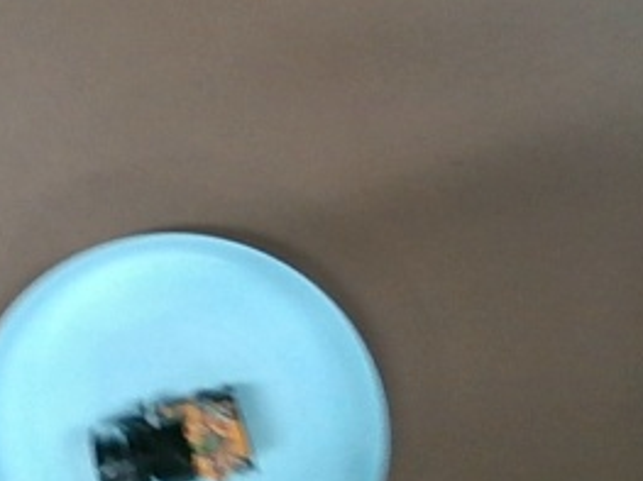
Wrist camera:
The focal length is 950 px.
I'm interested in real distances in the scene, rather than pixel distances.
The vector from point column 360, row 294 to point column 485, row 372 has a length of 6.9 cm.
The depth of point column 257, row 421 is 43.8 cm.
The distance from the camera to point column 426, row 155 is 43.6 cm.
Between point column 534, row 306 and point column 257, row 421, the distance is 13.7 cm.
